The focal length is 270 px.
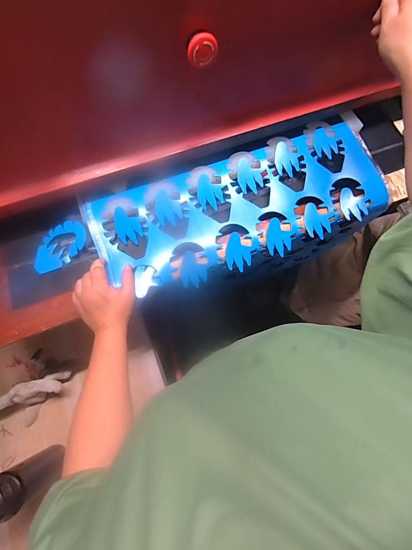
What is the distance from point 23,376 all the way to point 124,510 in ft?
2.112

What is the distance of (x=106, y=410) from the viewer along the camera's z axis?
0.374 meters

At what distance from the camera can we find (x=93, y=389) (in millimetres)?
379

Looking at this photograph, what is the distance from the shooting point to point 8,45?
1.618ft

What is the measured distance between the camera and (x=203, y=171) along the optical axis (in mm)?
531

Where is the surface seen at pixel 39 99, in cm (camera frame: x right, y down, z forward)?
(-34.3, -36.3, 56.0)

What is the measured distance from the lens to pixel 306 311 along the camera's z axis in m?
1.351

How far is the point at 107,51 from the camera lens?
1.887 feet

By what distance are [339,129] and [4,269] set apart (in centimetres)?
72.5

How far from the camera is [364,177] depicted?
561mm

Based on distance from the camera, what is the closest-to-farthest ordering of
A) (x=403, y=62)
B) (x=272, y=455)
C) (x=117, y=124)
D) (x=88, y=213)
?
1. (x=272, y=455)
2. (x=403, y=62)
3. (x=88, y=213)
4. (x=117, y=124)

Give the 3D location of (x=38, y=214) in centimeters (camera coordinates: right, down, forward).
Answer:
(-36.9, -13.6, 61.1)

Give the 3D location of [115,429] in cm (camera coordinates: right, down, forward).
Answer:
(-11.9, 20.1, 37.1)

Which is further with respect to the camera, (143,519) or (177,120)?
(177,120)

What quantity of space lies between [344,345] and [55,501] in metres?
0.313

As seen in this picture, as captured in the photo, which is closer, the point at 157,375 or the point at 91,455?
the point at 91,455

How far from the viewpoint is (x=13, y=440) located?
2.250ft

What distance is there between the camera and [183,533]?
18.1 centimetres

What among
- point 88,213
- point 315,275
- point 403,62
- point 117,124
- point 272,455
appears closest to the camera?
point 272,455

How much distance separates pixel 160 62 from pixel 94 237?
1.428 feet

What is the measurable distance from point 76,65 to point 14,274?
0.452m

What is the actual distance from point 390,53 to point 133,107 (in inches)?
20.78

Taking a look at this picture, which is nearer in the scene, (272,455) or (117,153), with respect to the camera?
(272,455)
